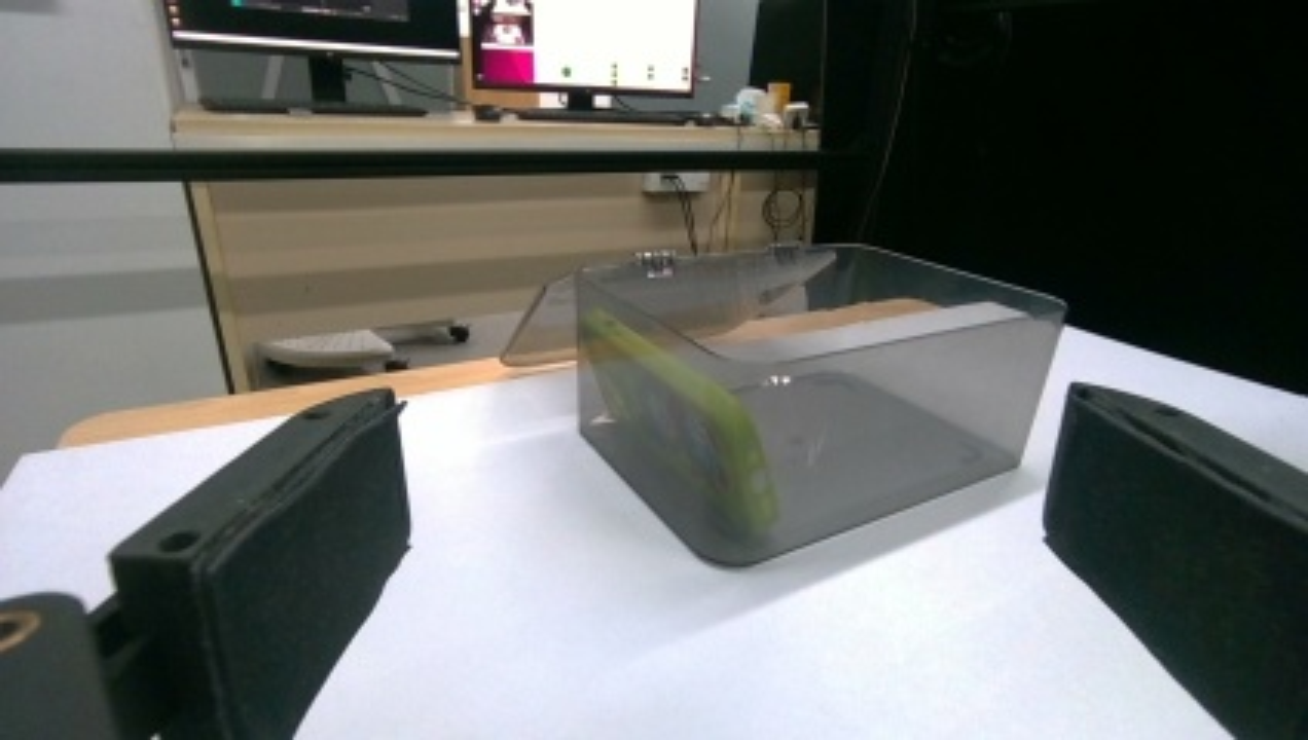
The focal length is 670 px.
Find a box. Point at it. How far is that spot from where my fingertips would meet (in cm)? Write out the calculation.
Where the fingertips would meet: pixel (713, 414), depth ≈ 11.4 cm
Box: pixel (819, 396), depth ≈ 27.6 cm
Forward = object depth - fingertip depth = 27.6 - 11.4 = 16.2 cm
Right of the fingertips ≈ 5.7 cm
Down from the fingertips ≈ 0.3 cm
Straight-line distance = √(forward² + right² + down²) = √(16.2² + 5.7² + 0.3²) = 17.2 cm
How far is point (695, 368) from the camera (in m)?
0.274
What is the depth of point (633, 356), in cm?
31.9
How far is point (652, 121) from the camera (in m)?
1.766
